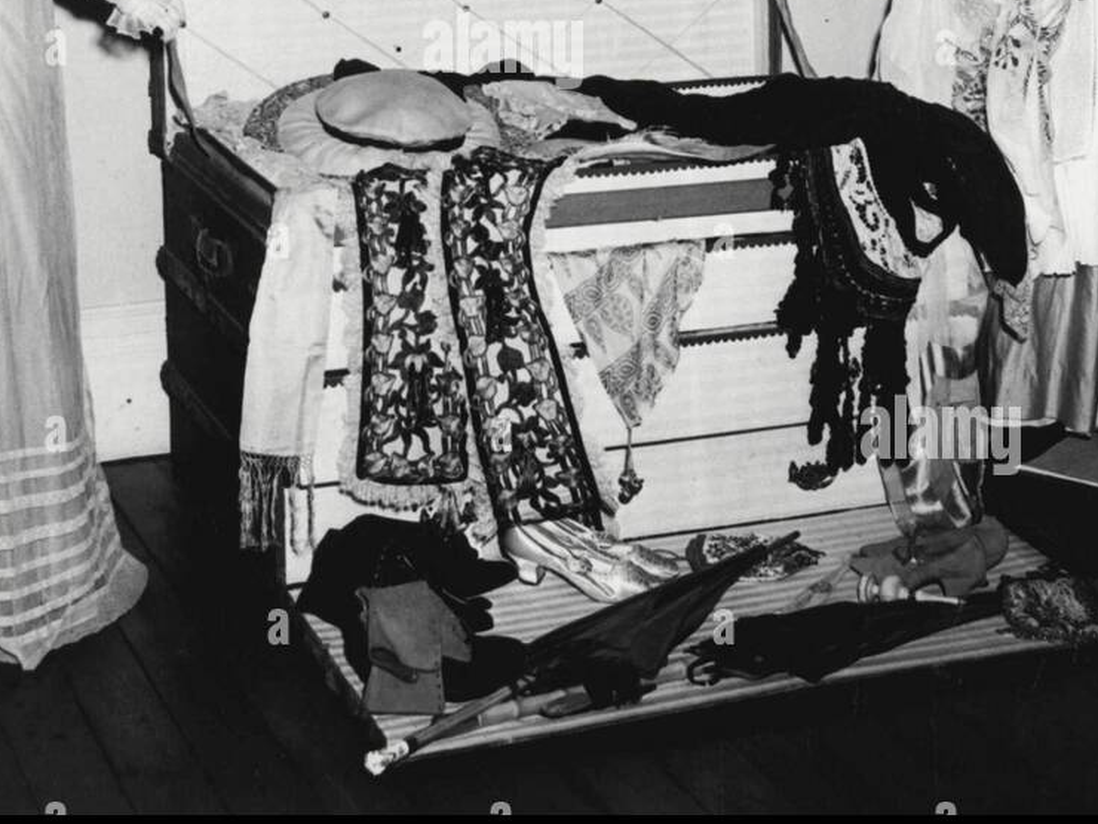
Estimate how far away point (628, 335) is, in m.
3.87
